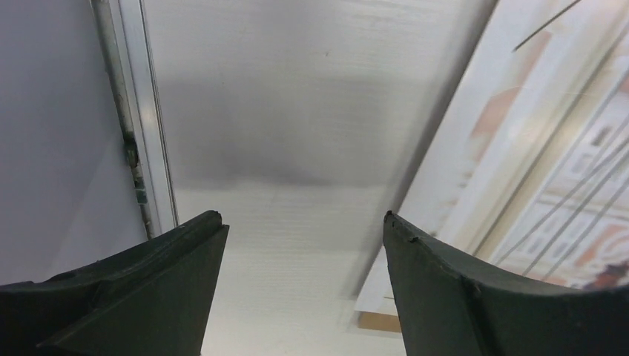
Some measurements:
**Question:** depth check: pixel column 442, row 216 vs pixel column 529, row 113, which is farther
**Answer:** pixel column 442, row 216

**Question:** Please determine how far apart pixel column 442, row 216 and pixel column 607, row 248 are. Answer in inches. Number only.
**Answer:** 4.5

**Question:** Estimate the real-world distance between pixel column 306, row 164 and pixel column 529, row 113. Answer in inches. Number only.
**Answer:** 4.2

